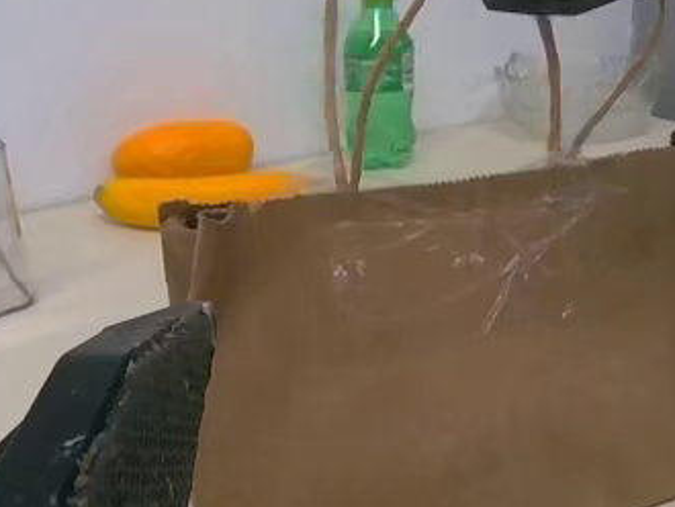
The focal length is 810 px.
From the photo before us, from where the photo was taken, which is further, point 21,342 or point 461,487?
point 21,342

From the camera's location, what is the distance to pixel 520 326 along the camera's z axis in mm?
261

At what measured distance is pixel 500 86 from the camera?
80.6 centimetres

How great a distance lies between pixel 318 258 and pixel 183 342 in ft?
0.47

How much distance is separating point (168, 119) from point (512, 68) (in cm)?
37.2

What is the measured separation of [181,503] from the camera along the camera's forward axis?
92 mm

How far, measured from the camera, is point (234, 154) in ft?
2.19

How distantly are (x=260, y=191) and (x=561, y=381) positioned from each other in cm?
35.7

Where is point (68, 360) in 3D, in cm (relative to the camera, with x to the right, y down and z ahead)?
(-2.6, 1.1, 8.1)

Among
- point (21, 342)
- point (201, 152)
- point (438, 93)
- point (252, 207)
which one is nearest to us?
point (252, 207)

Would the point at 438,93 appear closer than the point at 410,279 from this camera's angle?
No

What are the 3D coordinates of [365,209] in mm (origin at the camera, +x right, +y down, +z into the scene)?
(8, -13, 240)

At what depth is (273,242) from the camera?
0.758ft

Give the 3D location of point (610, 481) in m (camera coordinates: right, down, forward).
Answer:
(0.095, 0.080, 0.273)

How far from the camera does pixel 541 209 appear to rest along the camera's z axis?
0.851 ft

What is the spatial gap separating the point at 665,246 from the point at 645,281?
14 millimetres

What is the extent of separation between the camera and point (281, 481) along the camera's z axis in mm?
236

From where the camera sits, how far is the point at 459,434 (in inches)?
9.96

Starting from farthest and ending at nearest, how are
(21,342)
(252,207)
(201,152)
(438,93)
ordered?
(438,93)
(201,152)
(21,342)
(252,207)

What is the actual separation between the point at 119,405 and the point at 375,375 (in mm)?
177

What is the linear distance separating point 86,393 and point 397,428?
0.18 metres

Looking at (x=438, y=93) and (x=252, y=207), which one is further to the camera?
(x=438, y=93)

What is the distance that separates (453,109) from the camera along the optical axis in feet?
2.73
